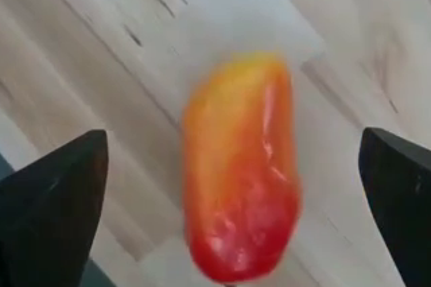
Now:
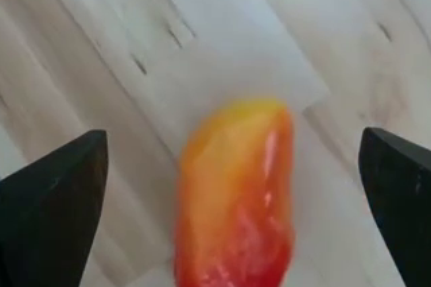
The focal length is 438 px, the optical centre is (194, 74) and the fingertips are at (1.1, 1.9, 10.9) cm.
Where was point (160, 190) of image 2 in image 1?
[165, 156]
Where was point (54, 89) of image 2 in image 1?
[52, 71]
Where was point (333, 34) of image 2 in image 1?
out of view
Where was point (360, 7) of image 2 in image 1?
out of view
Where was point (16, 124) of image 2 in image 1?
[20, 110]
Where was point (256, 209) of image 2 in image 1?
[258, 161]
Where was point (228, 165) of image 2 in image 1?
[227, 122]
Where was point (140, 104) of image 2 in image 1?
[138, 75]
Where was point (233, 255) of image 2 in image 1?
[238, 207]
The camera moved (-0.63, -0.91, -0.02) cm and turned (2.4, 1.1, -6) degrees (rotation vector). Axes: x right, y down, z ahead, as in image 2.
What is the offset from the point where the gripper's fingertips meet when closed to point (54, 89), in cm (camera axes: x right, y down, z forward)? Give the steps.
Same point in image 1: (52, 71)
Lens distortion: small
With the camera's turn undone = (52, 71) rotated by (-2.4, -1.1, 6) degrees = (43, 74)
Shift in y = 74 - 89 = -15 px
Pixels from centre = 74 - 74 = 0 px
Depth = (focal length * move down - pixels from centre * move ahead) / shift = (438 * (-0.91) - 0 * (-0.02)) / (-15) = (-398.58 - 0) / (-15) = -398.58 / (-15) = 26.6 cm
Right of the camera = (x - centre x) * depth / focal length = (54 - 194) * 26.6 / 438 = -8.5 cm
Down from the camera = (y - centre y) * depth / focal length = (89 - 74) * 26.6 / 438 = 0.9 cm
From the fingertips = (right, down, depth) - fingertips = (-8.5, 0.9, 26.6) - (1.1, 1.9, 10.9) = (-9.6, -1.0, 15.7) cm
Between the fingers? no
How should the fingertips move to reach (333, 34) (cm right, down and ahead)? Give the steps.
Same point in image 1: out of view, so can't triangulate
Depth ≈ 25.2 cm
Right of the camera = (x - centre x) * depth / focal length = (333 - 194) * 25.2 / 438 = 8.0 cm
Down from the camera = (y - centre y) * depth / focal length = (34 - 74) * 25.2 / 438 = -2.3 cm
From the fingertips = (right, down, depth) - fingertips = (8.0, -2.3, 25.2) - (1.1, 1.9, 10.9) = (6.9, -4.2, 14.3) cm
Between the fingers? no
